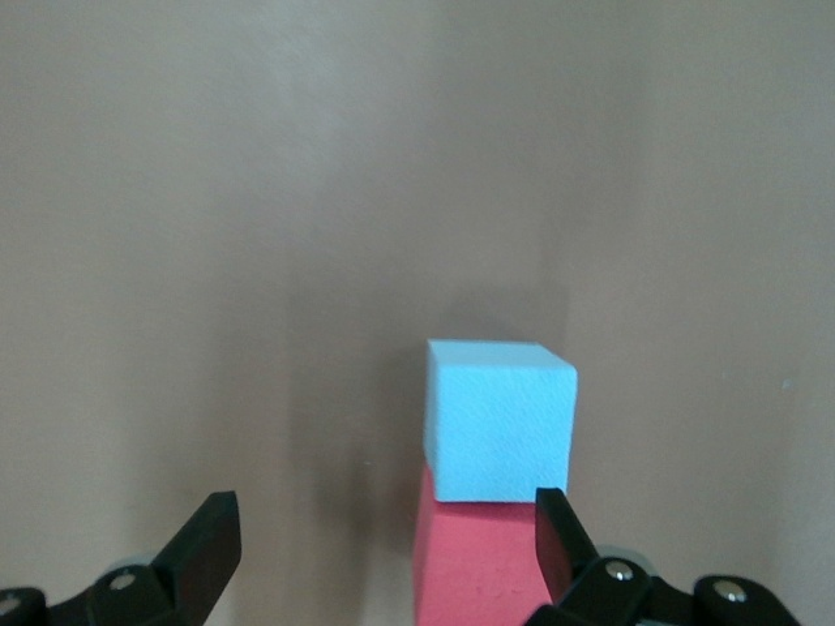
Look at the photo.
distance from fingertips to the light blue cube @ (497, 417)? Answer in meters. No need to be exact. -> approximately 0.06 m
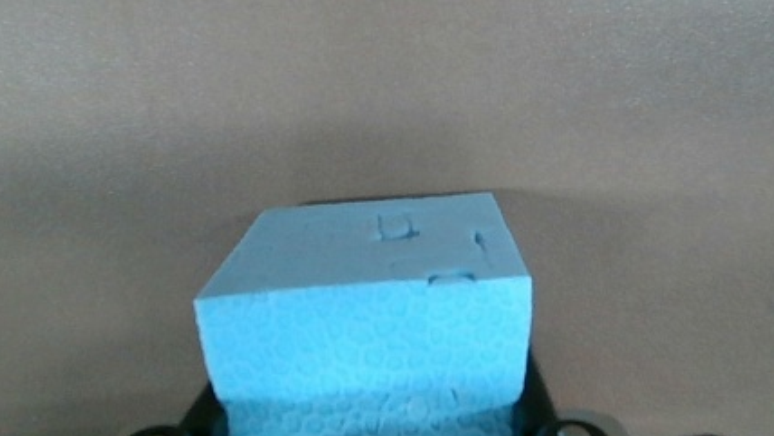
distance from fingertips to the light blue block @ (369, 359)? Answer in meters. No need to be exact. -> approximately 0.04 m
